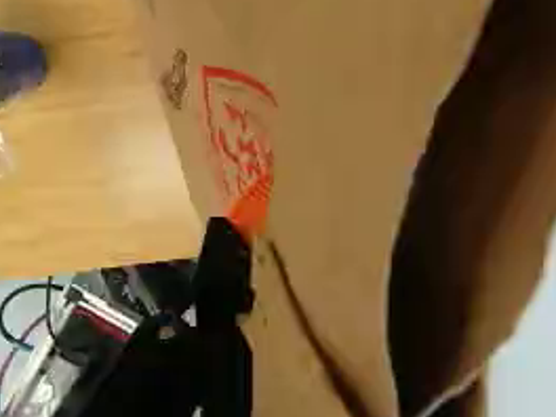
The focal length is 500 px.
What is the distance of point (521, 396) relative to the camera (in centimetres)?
139.2

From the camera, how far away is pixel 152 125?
515mm

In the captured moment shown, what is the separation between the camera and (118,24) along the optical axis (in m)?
0.482

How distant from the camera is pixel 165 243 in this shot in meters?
0.558

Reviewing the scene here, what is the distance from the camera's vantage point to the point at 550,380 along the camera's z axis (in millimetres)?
1371

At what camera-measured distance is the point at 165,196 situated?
54.1 centimetres

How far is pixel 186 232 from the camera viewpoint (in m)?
0.552

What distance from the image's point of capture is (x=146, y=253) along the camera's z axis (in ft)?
1.839

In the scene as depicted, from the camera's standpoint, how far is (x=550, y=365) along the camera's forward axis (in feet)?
4.454

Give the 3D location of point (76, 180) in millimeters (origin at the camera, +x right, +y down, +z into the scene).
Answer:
(-215, -32, 541)

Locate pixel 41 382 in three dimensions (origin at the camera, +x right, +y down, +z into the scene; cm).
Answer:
(-38.6, 27.6, 87.9)
